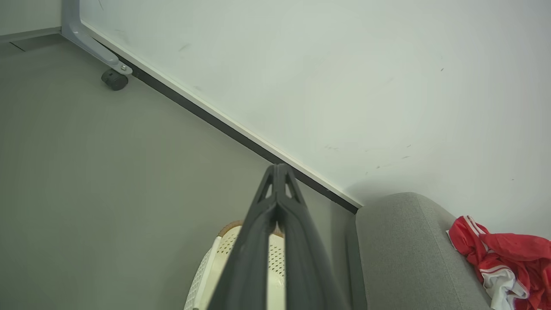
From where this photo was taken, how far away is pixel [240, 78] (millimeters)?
617
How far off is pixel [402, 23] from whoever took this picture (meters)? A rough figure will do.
0.48
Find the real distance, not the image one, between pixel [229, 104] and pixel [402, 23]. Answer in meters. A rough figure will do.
0.52
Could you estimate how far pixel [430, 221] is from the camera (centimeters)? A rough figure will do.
57
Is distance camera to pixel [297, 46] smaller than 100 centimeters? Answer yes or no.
Yes
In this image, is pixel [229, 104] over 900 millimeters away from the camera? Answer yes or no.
No
